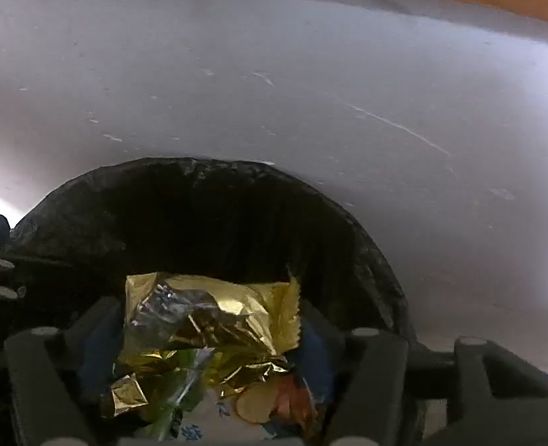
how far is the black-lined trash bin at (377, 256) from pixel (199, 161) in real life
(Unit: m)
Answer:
Looks like 0.121 m.
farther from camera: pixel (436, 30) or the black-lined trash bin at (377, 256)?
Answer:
The black-lined trash bin at (377, 256) is farther.
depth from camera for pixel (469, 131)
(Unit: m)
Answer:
Close to 0.210 m.
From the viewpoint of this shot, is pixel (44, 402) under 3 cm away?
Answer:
No.
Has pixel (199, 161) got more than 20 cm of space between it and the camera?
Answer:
Yes.
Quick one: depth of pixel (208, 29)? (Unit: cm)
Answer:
Roughly 19.9 cm from the viewpoint.
